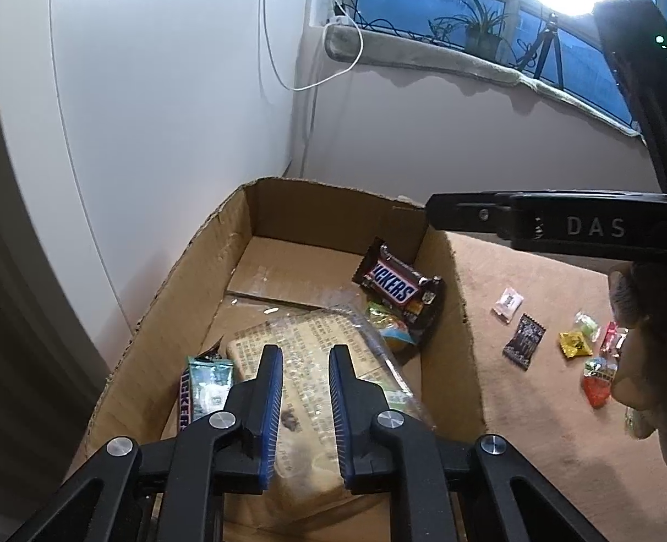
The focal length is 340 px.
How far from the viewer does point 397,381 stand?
0.576 ft

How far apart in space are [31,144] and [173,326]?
12.7cm

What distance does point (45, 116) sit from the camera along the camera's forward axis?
0.311ft

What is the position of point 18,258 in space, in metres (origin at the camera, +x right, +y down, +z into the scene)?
(-0.162, -0.006, 0.118)

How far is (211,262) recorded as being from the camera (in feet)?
0.751

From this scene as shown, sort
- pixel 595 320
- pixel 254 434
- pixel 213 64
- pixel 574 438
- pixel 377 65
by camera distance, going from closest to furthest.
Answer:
pixel 254 434
pixel 574 438
pixel 213 64
pixel 595 320
pixel 377 65

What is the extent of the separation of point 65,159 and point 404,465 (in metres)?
0.179

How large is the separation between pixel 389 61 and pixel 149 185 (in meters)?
0.584

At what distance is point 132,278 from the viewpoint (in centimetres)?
21.3

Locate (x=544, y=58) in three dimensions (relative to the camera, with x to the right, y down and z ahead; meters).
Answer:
(0.546, -0.528, 0.603)

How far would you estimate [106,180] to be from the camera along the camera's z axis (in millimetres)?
162

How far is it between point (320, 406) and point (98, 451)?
116 millimetres

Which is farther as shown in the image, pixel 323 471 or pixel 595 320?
pixel 595 320

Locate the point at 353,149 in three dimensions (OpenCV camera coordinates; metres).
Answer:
(0.048, -0.275, 0.734)

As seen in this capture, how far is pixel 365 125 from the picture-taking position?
2.283ft

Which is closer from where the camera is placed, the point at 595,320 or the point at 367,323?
the point at 367,323

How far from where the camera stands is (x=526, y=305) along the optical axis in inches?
11.77

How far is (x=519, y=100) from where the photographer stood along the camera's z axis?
0.597 metres

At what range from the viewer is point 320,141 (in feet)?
2.404

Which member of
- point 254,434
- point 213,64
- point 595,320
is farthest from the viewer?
point 595,320

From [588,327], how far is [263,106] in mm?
503

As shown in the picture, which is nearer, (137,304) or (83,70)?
(83,70)

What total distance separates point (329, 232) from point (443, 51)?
1.784 ft
